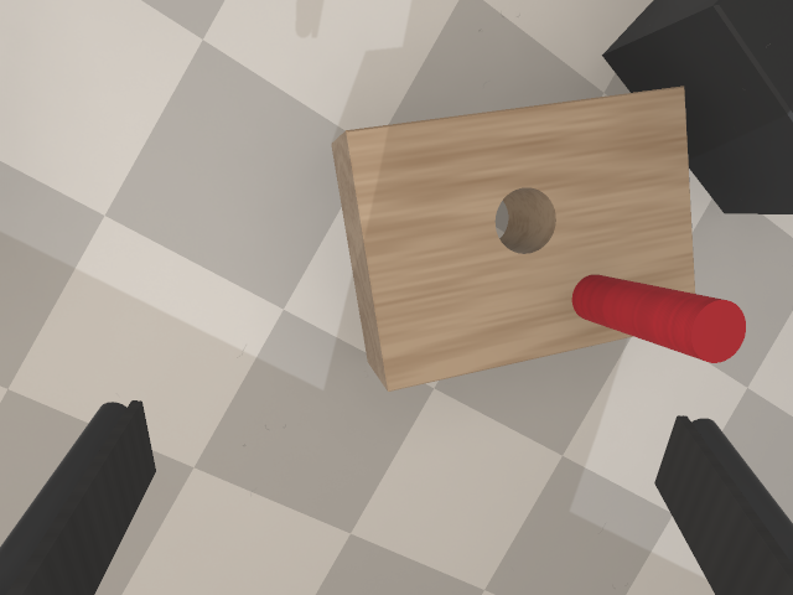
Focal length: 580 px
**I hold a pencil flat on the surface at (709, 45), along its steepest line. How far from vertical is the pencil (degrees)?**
~0°

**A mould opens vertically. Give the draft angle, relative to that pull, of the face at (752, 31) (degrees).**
~90°

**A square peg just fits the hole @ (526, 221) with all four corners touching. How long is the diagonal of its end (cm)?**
~1.9 centimeters

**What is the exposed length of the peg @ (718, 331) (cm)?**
~4.9 centimeters

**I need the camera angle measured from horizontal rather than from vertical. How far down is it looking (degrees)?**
~74°

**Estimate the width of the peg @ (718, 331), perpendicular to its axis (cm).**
~1.4 centimeters

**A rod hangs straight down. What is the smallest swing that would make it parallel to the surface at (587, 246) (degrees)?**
~90°

